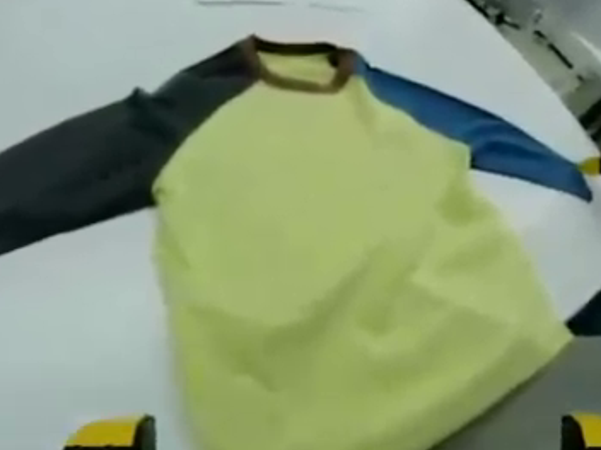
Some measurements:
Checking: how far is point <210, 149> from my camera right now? 0.301 metres
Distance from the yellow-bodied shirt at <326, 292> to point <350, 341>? 0.039 metres
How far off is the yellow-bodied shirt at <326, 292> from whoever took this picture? 0.246 metres
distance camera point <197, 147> 0.298 metres
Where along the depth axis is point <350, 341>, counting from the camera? 0.242 metres
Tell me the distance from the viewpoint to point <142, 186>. 0.266 metres
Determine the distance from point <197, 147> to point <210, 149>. 0.012 metres
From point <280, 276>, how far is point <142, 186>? 0.132 metres
